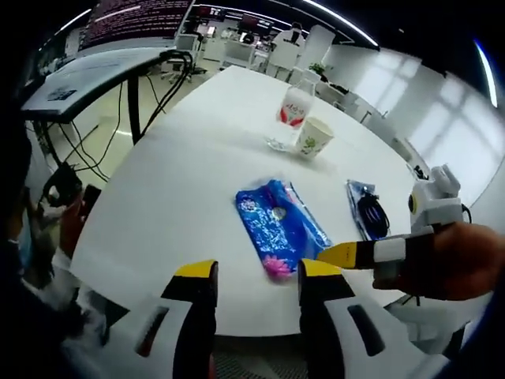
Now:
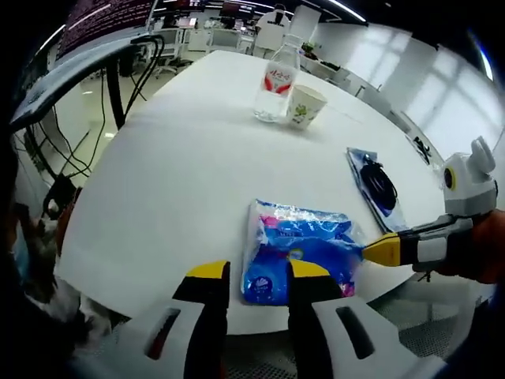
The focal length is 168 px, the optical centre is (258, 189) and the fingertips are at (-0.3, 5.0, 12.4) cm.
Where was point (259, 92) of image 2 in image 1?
[274, 122]
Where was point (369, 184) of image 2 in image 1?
[364, 215]
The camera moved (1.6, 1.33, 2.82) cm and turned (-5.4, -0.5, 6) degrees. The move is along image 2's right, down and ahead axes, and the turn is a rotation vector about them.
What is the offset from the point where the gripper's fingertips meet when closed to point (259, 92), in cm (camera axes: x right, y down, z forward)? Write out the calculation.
Match in image 1: (274, 122)
Lens distortion: too large to triangulate
Depth ≈ 26.7 cm
Right of the camera ≈ 0.3 cm
Down from the camera ≈ -17.4 cm
Offset = (right, down, depth) − fingertips = (0.3, -17.4, 26.7) − (-0.3, 5.0, 12.4) = (0.6, -22.4, 14.3) cm
Between the fingers? no
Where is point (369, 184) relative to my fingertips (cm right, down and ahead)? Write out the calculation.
Match in image 1: (364, 215)
Lens distortion: too large to triangulate
Depth ≈ 26.6 cm
Right of the camera ≈ 21.0 cm
Down from the camera ≈ -0.9 cm
Offset = (right, down, depth) − fingertips = (21.0, -0.9, 26.6) − (-0.3, 5.0, 12.4) = (21.3, -5.9, 14.2) cm
Between the fingers? no
